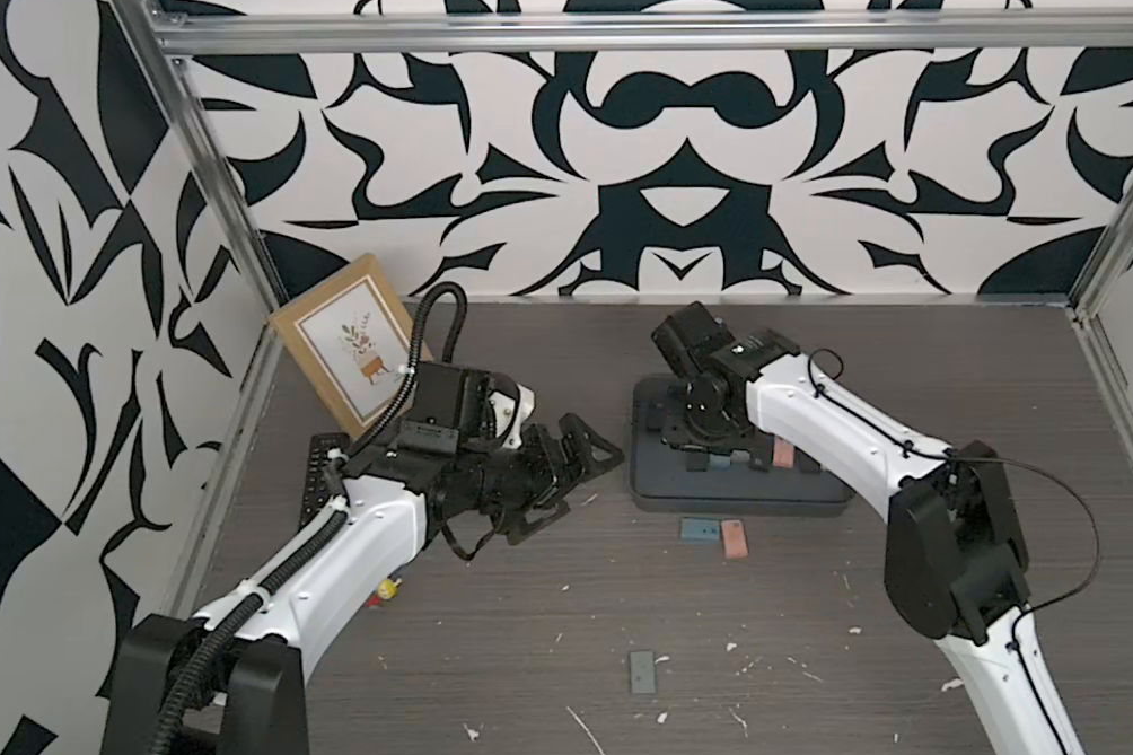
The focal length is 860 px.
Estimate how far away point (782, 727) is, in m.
0.859
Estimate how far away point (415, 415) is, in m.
0.697
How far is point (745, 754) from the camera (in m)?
0.849
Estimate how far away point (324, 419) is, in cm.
103.5
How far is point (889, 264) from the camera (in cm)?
122.1
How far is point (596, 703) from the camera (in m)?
0.874
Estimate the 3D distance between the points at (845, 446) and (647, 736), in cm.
39.0
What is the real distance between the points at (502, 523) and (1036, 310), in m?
0.872
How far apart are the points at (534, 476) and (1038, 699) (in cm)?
44.3
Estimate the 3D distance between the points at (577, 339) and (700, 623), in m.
0.486
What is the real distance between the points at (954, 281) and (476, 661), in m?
0.853
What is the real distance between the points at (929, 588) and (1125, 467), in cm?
60.0
